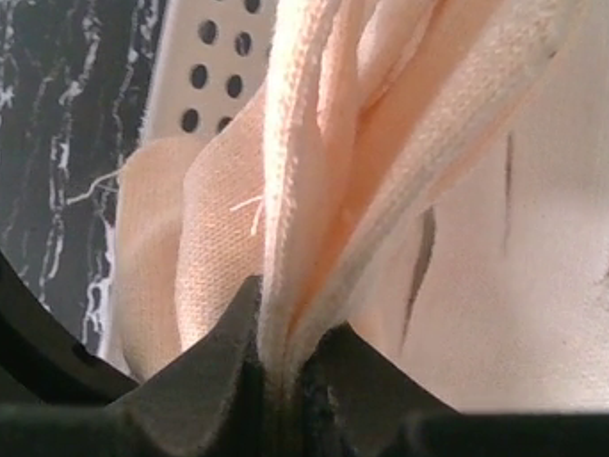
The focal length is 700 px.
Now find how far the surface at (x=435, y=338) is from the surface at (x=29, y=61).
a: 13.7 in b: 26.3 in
a
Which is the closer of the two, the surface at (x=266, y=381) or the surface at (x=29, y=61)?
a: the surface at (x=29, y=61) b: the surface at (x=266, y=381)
b
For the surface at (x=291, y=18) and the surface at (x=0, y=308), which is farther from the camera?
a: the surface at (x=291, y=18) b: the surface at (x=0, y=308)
b
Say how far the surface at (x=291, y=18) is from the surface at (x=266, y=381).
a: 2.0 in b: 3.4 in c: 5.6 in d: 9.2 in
a
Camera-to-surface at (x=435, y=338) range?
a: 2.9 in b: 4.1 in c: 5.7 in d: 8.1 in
d
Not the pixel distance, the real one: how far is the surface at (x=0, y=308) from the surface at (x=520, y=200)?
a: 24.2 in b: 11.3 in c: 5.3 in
c
